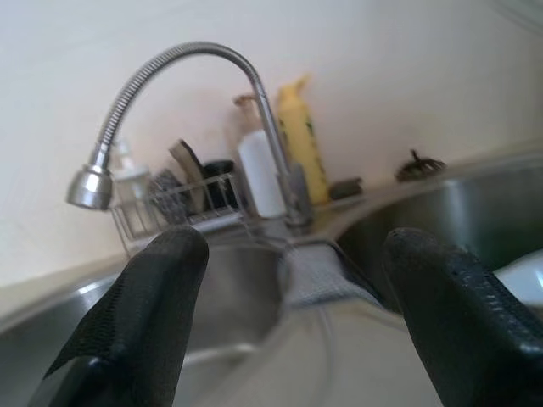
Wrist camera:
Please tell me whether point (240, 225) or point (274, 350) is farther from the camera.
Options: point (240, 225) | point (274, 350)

point (240, 225)

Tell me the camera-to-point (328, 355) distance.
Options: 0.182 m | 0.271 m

0.182 m

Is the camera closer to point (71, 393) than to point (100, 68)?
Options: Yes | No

Yes

